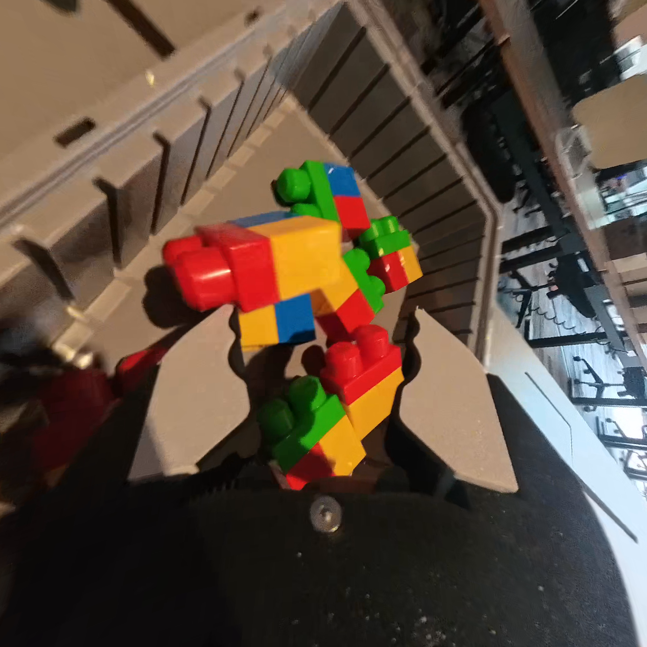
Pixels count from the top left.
The grey bin near (402, 140) and point (504, 81) sit about one thousand three hundred ninety-one millimetres from each other.
The camera is separated from the grey bin near (402, 140) by two hundred eighty millimetres.
Of point (326, 174) and point (179, 440), the one sitting further away is point (326, 174).
In this photo, of point (480, 109) and point (231, 72), the more distant one is point (480, 109).
The distance between the camera and point (214, 384) comes out to eighty-one millimetres.
The vector from point (231, 72) to point (480, 109) has a length of two thousand six millimetres.
In this image, the depth of point (504, 81) is roughly one thousand one hundred fifty-two millimetres.
